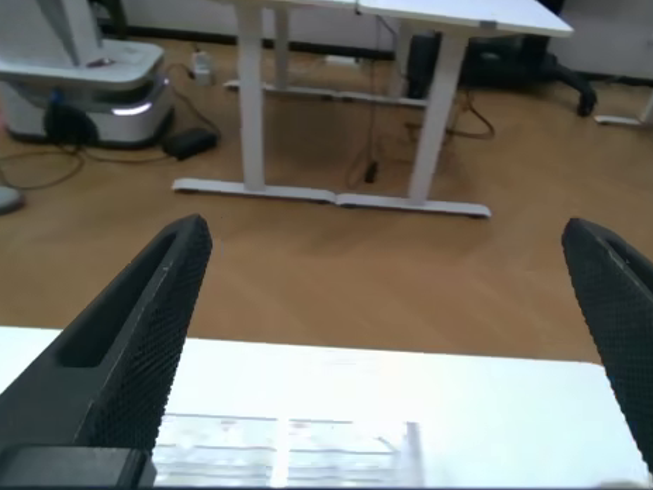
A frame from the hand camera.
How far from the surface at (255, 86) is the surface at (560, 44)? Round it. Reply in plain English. Straight-line distance, the surface at (560, 44) to the surface at (255, 86): 2.4 m.
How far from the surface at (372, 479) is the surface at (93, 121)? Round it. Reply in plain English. Straight-line distance, the surface at (93, 121) to the surface at (372, 479): 1.9 m.
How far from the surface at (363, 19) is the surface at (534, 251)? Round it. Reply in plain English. Straight-line distance, the surface at (534, 251) to the surface at (363, 19): 2.0 m.
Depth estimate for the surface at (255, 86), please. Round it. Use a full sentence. The camera's distance to the surface at (255, 86) comes out to 1.4 m.
